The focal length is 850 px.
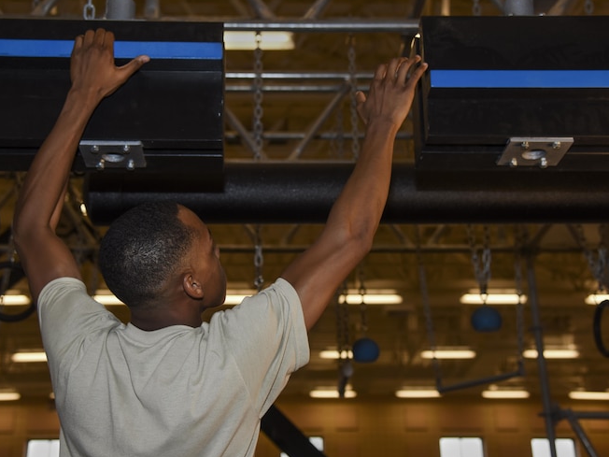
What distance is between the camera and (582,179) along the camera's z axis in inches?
107

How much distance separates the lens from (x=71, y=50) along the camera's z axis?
2.07 m

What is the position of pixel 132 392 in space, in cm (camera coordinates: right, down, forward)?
(-31, 30, 153)

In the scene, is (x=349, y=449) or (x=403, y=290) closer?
(x=403, y=290)

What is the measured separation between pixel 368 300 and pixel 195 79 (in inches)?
395

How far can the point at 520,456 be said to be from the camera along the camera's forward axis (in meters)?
16.5

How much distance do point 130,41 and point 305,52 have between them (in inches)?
192

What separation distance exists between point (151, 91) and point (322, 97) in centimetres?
505

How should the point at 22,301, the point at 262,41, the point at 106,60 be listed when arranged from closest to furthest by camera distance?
the point at 106,60 < the point at 262,41 < the point at 22,301

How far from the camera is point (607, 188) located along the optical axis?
106 inches

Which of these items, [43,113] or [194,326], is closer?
[194,326]

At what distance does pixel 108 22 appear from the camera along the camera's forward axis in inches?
83.4

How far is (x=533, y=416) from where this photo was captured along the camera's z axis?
16812 mm

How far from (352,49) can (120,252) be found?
338 centimetres

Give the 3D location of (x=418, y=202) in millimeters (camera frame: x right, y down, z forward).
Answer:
(368, -84, 2743)

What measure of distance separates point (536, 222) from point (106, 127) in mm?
1494

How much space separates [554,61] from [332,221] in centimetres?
80

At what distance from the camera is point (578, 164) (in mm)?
2200

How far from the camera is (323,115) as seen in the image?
16.8 ft

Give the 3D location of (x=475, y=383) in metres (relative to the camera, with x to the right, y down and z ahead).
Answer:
(1.20, 1.08, 5.98)

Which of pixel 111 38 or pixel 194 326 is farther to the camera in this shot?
pixel 111 38

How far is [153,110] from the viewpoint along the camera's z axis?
2053 mm

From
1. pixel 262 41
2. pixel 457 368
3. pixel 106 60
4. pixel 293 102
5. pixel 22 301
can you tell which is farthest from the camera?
pixel 457 368
